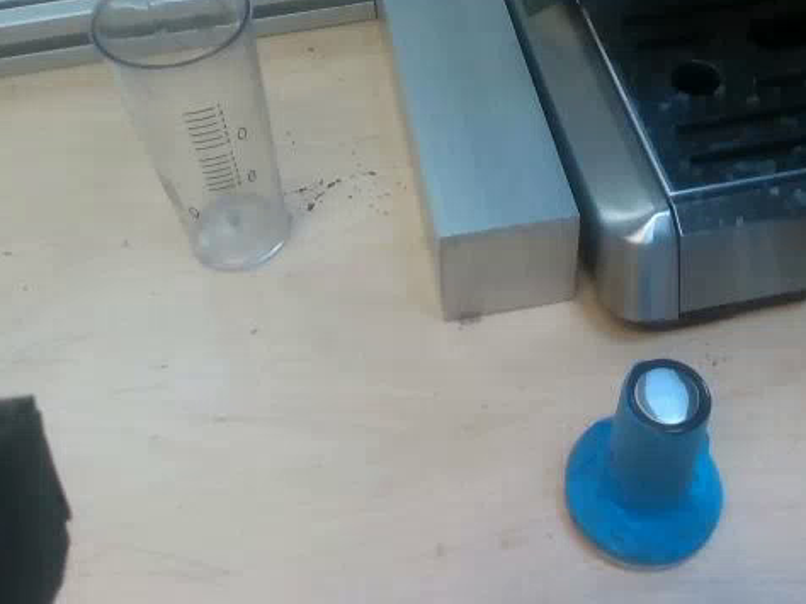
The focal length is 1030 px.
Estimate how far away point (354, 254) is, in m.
0.417
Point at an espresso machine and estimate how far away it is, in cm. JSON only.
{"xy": [760, 128], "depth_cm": 37.4}
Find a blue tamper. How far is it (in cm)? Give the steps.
Location: (643, 470)
Endpoints: (564, 475), (713, 455)
Span in pixels = sqrt((713 - 564)^2 + (475 - 455)^2) = 150 px
Actual span: about 4.8 cm
Depth = focal length * actual span / span in pixels = 1030 * 4.8 / 150 = 33.0 cm
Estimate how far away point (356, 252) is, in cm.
41.8
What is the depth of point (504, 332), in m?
0.389
